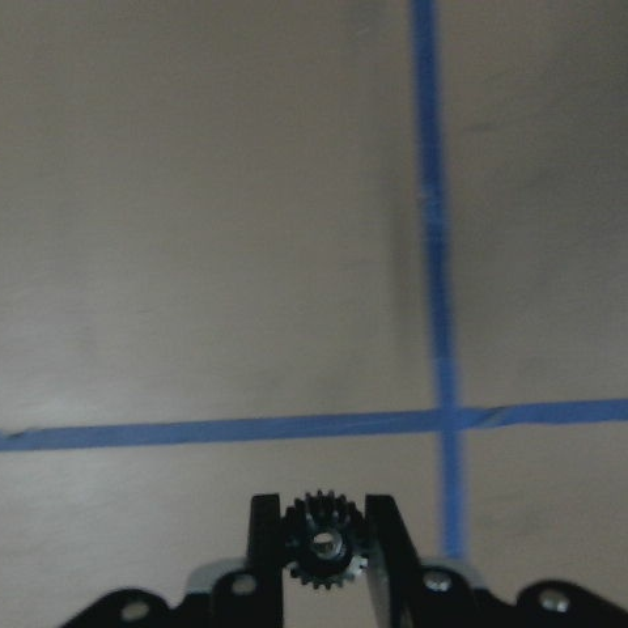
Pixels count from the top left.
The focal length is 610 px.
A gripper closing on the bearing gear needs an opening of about 18 mm.
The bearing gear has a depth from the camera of 141 mm.
